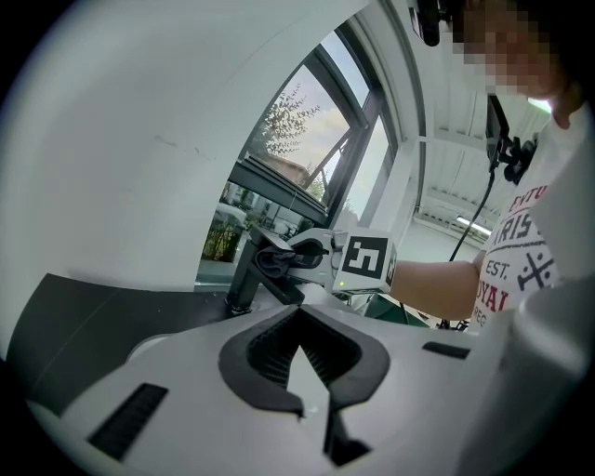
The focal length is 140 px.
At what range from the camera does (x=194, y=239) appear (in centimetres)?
24.8

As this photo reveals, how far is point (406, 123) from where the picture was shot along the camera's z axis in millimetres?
1162

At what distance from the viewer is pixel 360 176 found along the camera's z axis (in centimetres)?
136.1

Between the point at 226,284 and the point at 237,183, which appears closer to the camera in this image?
the point at 237,183

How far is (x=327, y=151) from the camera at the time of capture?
888 millimetres

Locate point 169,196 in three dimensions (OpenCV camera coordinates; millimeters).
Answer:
(-223, -69, 191)

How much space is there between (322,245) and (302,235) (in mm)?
45

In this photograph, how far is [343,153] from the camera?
96.2 cm

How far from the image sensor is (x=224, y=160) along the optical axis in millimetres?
234

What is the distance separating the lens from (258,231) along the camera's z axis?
25.4 centimetres

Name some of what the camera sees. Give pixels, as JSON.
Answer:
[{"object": "window", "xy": [298, 153]}]

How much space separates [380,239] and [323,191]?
914 mm

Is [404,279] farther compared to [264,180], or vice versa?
[264,180]

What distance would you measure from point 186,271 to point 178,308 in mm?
84

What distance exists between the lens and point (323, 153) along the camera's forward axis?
877 millimetres

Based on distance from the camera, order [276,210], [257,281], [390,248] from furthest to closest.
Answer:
[276,210] → [257,281] → [390,248]

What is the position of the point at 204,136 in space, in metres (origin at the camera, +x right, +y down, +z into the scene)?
(-0.165, -0.177, 0.191)

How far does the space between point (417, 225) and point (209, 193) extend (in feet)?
15.342
